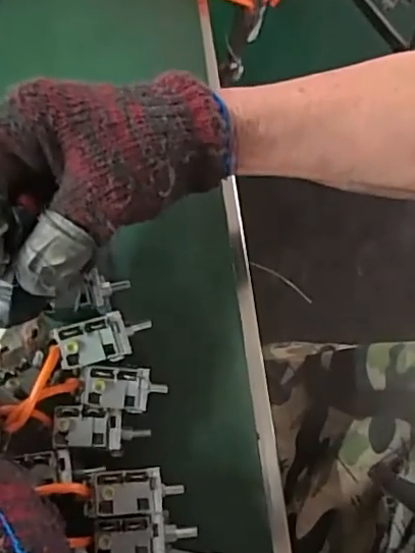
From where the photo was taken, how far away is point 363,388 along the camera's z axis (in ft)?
1.46

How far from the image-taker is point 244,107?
1.069 ft

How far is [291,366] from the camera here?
469mm

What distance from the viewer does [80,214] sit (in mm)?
288

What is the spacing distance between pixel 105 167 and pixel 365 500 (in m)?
0.28

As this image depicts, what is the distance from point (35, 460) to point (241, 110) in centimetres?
22.0

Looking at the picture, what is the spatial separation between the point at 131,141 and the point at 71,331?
0.341 feet

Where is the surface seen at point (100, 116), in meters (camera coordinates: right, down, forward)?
(-0.051, -0.072, 0.289)

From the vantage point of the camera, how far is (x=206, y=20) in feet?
1.77

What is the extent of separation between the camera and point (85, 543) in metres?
0.29

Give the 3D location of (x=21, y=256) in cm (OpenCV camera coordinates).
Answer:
(-9.0, -0.7, 28.6)

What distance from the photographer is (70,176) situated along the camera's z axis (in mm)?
290

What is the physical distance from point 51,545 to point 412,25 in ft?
3.79

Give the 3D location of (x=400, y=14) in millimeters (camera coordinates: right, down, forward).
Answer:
(350, -458, 1127)

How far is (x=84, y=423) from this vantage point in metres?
0.31

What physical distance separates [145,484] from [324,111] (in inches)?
8.99

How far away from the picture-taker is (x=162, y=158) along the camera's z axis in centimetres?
29.7

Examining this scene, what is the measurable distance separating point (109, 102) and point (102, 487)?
0.19 meters
